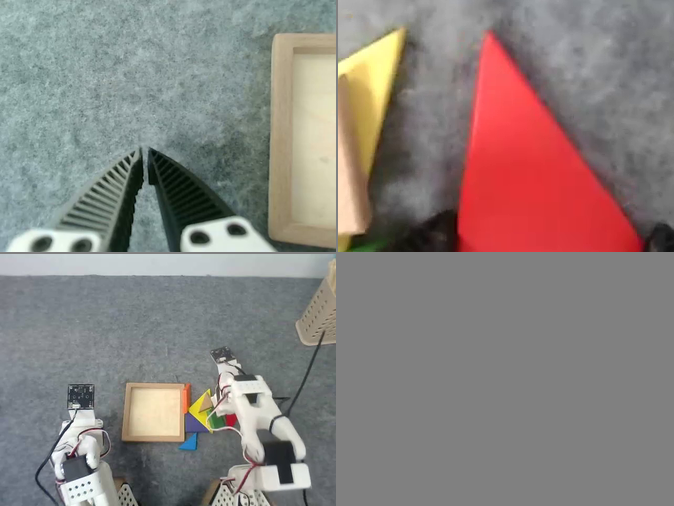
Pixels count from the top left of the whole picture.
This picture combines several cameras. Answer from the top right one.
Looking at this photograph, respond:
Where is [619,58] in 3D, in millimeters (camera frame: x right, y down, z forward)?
(25, -15, 106)

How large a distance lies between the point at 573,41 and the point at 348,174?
0.058 metres

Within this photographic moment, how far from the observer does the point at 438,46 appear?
102mm

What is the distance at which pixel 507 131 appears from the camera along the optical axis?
0.106 m

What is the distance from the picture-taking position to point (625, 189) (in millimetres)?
116

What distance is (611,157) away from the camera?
0.373 ft

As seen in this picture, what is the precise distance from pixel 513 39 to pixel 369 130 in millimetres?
39

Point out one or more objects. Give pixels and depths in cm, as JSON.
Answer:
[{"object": "red triangle", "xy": [538, 203], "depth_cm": 11.1}]

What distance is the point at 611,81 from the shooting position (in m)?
0.108

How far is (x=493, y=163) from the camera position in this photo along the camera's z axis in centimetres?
10.7

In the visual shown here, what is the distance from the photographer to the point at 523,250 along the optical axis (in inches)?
4.49

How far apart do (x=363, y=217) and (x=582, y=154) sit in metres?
0.054

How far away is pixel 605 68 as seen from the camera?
106 millimetres

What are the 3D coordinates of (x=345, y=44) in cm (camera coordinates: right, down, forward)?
(-3.6, -1.8, 10.1)

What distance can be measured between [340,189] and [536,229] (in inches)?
1.89
